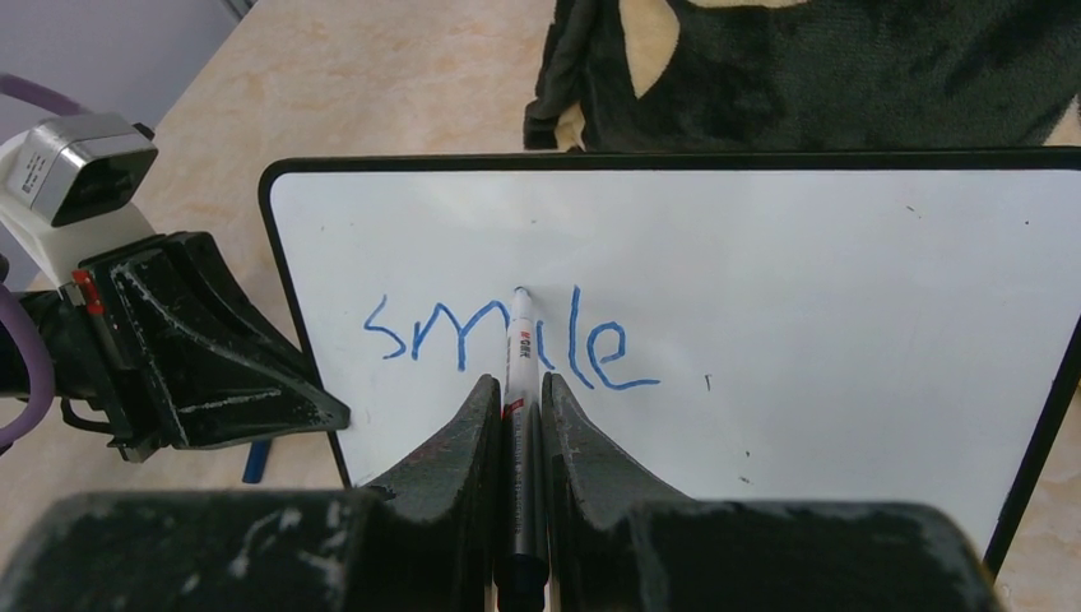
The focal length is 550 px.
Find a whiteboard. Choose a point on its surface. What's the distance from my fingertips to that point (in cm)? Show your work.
Where the fingertips would meet: pixel (526, 386), depth ≈ 14.9 cm
Whiteboard: pixel (808, 321), depth ≈ 18.4 cm
Forward = object depth − fingertip depth = 18.4 − 14.9 = 3.5 cm
Right of the fingertips ≈ 9.4 cm
Down from the fingertips ≈ -1.6 cm
Straight-line distance = √(forward² + right² + down²) = √(3.5² + 9.4² + (-1.6)²) = 10.2 cm
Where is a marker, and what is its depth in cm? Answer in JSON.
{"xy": [523, 551], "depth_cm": 9.0}
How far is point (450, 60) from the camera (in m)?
0.544
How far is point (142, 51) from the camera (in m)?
0.631
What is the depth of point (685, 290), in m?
0.193
